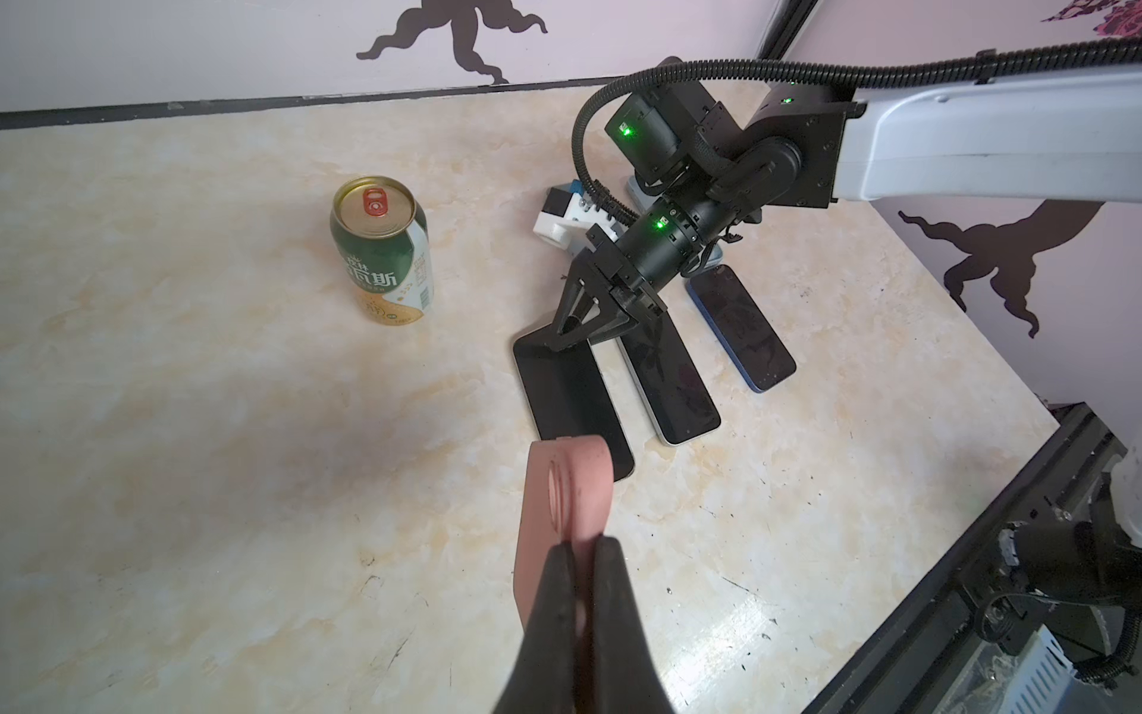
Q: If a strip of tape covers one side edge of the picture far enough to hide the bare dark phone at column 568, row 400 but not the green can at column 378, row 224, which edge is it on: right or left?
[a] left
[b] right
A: [b]
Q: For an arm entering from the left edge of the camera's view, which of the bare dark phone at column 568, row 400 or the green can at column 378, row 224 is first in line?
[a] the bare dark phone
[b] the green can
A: [b]
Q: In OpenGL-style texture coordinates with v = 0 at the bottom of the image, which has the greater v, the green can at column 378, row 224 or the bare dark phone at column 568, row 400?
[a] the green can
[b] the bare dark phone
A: [a]
